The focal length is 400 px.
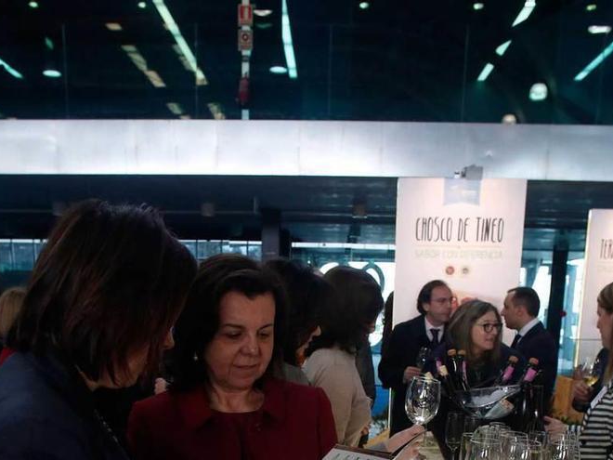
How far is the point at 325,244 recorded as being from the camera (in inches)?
385

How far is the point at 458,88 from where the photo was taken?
4.66 metres

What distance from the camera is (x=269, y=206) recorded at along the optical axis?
20.8ft

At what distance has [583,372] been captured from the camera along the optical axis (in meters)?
2.79

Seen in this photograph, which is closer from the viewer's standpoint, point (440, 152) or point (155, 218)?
point (155, 218)

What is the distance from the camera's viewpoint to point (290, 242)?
8.33m

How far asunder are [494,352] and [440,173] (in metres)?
1.73

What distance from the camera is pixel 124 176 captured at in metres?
3.93

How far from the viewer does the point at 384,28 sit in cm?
505

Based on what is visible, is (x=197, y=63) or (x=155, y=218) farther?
(x=197, y=63)

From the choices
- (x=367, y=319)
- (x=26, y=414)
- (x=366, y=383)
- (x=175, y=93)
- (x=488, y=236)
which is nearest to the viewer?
(x=26, y=414)

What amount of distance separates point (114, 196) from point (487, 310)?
483cm

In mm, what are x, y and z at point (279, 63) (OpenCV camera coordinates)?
(-339, -2056, 4942)

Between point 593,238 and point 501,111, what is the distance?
67.1 inches

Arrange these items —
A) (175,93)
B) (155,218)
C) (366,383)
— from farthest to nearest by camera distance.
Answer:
(175,93), (366,383), (155,218)

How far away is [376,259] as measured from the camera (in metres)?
8.84

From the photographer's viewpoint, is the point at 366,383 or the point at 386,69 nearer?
the point at 366,383

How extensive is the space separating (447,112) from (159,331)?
4454mm

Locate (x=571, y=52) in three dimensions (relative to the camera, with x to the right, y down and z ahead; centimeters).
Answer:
(318, -213, 478)

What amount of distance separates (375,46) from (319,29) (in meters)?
0.75

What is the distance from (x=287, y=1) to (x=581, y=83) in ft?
11.9

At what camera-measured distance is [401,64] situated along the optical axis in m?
4.99

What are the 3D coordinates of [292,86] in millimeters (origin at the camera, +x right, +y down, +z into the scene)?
(-169, -1675, 4680)
